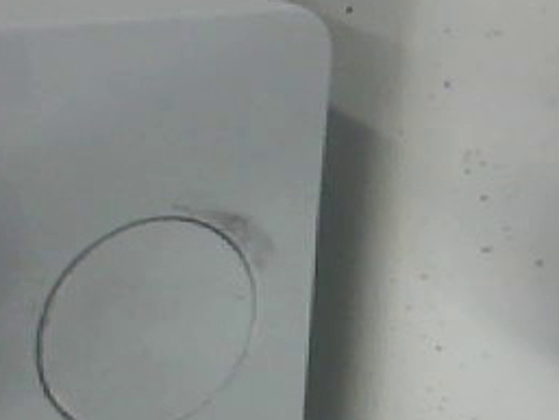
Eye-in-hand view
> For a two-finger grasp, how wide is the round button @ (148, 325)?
It measures about 0.033 m.
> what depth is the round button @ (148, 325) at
Somewhere near 0.156 m.
